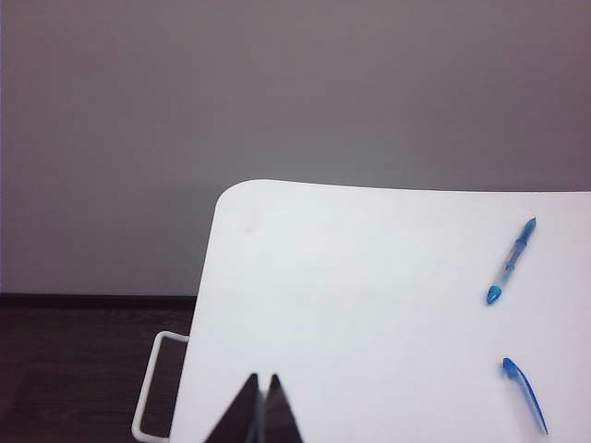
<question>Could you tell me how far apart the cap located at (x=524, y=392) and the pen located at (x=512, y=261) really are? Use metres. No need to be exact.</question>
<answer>It's about 0.13 metres.</answer>
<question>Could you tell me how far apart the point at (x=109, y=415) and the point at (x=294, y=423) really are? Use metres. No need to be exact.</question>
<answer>It's about 1.07 metres.</answer>
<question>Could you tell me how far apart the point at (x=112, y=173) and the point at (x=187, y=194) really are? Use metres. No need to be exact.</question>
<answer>It's about 0.16 metres.</answer>
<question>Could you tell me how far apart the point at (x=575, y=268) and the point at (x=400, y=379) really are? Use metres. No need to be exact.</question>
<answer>It's about 0.21 metres.</answer>
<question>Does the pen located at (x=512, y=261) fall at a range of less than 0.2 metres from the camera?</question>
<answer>No.</answer>
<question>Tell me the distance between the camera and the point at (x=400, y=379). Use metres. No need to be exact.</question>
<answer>0.30 metres or so.</answer>
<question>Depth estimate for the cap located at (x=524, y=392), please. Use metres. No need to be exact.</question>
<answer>It's roughly 0.29 metres from the lens.</answer>
